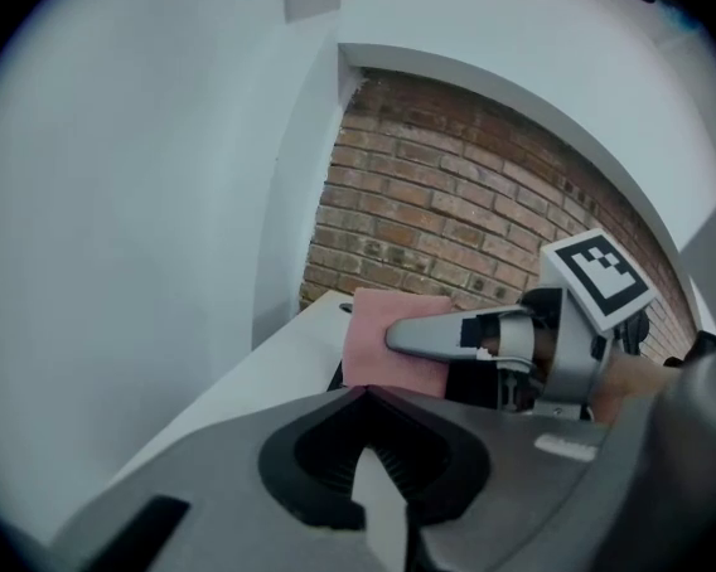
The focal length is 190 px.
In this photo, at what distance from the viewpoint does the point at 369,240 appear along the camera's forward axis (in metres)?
0.523

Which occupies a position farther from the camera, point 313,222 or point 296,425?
point 313,222

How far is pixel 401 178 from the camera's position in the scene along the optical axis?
0.475m

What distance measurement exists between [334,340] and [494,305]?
0.486 metres

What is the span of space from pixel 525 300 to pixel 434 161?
512 mm

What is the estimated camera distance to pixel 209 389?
15.6 centimetres

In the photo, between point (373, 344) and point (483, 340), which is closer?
point (483, 340)

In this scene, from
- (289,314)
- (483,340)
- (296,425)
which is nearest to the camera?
(296,425)

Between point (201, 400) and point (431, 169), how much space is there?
0.645 metres

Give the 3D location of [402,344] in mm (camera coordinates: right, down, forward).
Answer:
(34, 44, 138)

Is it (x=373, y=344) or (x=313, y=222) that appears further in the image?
(x=313, y=222)

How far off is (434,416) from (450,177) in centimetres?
56.8

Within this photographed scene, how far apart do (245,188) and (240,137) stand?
0.123 meters

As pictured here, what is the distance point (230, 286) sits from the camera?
0.399 meters

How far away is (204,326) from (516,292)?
91.0 cm

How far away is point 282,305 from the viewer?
21.20 inches

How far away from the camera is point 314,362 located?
0.255 metres

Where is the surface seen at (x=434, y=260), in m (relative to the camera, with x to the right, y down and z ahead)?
(0.211, -0.073, 0.504)

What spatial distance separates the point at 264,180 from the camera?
13.26 inches

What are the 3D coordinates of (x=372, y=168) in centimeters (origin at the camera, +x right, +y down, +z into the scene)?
(3.9, -32.7, 48.2)

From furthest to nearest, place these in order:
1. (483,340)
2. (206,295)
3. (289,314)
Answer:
(289,314)
(206,295)
(483,340)

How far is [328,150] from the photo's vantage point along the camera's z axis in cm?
47.7

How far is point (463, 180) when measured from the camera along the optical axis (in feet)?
1.471
